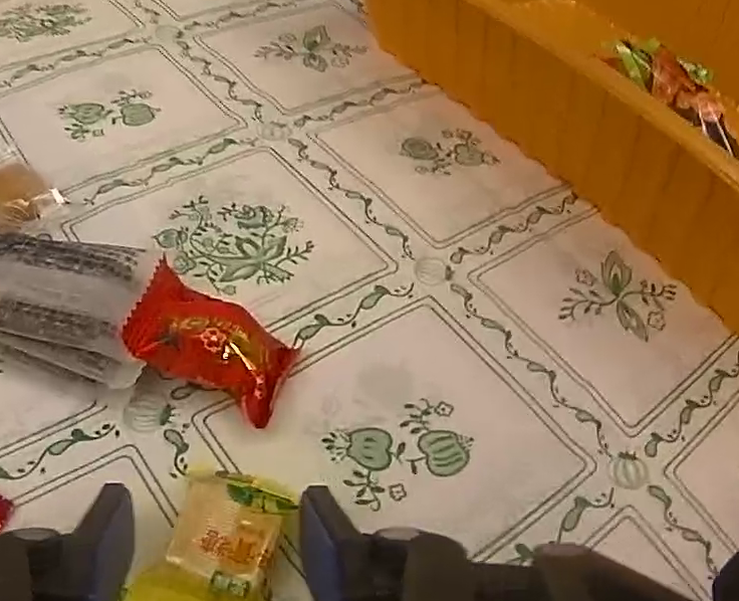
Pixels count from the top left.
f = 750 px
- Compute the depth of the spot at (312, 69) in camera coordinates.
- It's 31.3 cm away.
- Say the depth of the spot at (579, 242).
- That's 26.2 cm.
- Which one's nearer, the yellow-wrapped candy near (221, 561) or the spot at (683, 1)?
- The yellow-wrapped candy near (221, 561) is closer to the camera.
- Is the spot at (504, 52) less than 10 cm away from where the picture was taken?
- No.
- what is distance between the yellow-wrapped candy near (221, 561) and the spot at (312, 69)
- I get 22.4 cm.
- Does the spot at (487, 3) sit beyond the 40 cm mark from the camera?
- No.
